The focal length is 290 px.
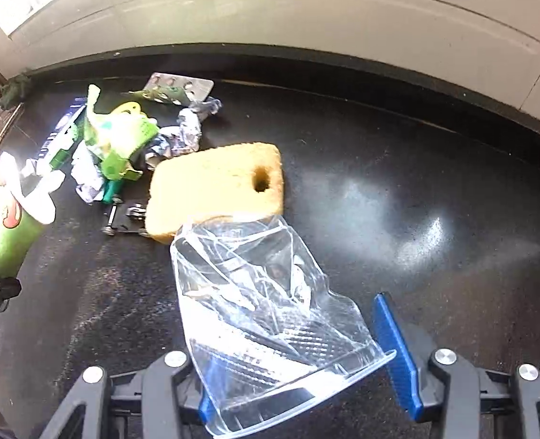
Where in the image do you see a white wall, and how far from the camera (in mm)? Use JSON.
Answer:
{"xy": [357, 13], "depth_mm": 180}

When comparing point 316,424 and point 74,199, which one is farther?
point 74,199

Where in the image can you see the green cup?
(5,227)

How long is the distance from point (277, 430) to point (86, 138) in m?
0.319

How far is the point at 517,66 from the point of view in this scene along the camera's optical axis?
0.459ft

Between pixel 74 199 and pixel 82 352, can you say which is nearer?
pixel 82 352

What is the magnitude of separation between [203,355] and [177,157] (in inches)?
7.16

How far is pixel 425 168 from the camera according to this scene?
0.697 feet

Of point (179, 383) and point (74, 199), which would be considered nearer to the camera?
point (179, 383)

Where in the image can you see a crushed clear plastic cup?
(262, 299)

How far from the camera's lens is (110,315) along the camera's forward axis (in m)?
0.217

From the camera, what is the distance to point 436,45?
0.171 meters

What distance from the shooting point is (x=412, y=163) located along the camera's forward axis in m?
0.216

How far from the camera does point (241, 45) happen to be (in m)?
0.259

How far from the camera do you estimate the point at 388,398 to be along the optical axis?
0.154m

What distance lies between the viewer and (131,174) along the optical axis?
9.25 inches

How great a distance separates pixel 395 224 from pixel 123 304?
228mm

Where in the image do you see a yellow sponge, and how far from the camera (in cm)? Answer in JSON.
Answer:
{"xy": [214, 189], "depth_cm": 20.6}

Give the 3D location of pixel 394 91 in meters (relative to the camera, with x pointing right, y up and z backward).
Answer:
(0.103, 0.112, -0.218)

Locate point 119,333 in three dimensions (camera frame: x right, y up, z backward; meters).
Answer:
(-0.129, -0.092, -0.209)

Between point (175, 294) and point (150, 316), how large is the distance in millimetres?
29
